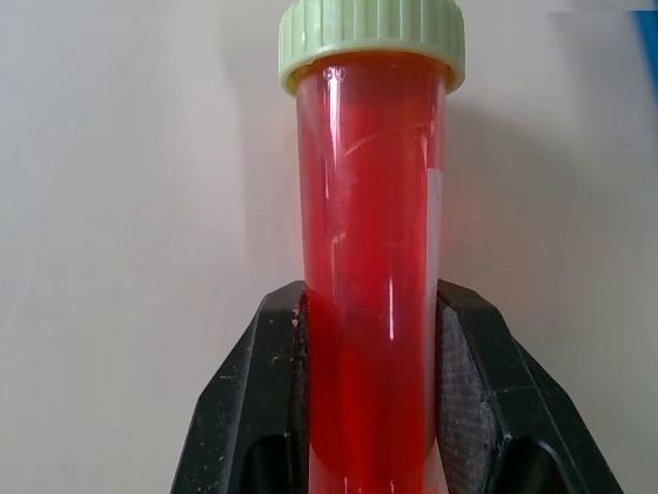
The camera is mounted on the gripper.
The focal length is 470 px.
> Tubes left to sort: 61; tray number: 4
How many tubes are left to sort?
There are 61 tubes left to sort.
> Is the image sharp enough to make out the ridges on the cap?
Yes, the ridges on the cap can be seen clearly.
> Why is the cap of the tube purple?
It isn't purple; it's pale green.
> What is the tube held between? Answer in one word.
Jaws
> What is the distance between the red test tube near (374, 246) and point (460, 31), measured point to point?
0.042 meters
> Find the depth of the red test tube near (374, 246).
0.081 meters
